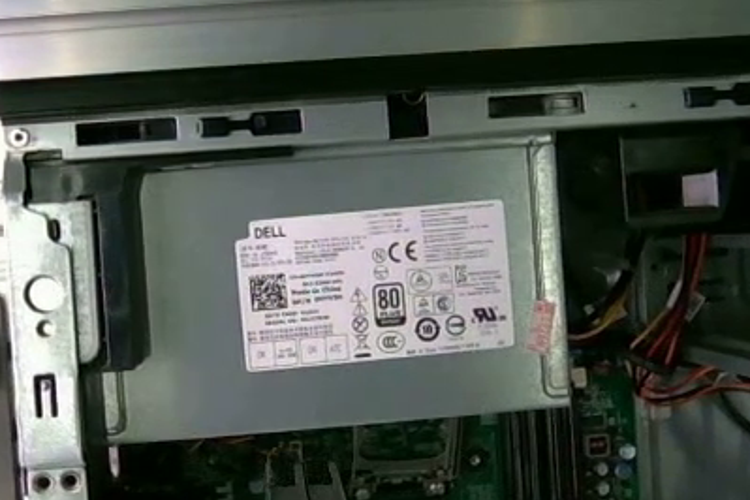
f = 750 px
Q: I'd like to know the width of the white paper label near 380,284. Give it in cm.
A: Roughly 4.3 centimeters.
